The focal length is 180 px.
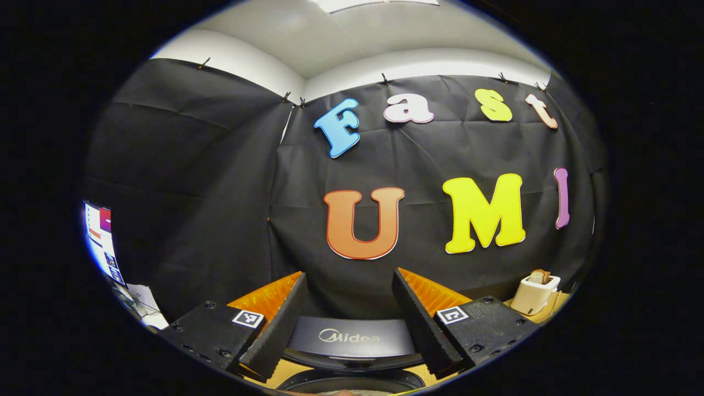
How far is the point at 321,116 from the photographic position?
819mm

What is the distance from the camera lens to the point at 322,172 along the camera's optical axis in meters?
0.730

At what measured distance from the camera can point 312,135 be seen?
2.660 feet

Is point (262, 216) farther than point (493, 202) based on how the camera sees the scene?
Yes

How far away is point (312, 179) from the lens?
2.404ft

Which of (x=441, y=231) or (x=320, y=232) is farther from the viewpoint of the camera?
(x=320, y=232)

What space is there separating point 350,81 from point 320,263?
1.273 m

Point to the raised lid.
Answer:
(352, 336)

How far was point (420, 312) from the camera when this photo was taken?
7.3 cm

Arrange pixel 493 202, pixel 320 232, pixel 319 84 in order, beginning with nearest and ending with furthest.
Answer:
pixel 493 202 → pixel 320 232 → pixel 319 84

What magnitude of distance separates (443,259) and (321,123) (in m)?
0.869

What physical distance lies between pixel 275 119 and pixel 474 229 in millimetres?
1089

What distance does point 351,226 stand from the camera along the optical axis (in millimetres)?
614

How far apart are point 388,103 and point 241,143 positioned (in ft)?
2.351

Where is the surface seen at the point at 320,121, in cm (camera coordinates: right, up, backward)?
(-15.8, 45.8, -80.9)

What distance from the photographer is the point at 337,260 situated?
58.4 cm

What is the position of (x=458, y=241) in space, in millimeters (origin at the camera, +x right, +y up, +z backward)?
(353, -156, -480)

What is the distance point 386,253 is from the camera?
551mm
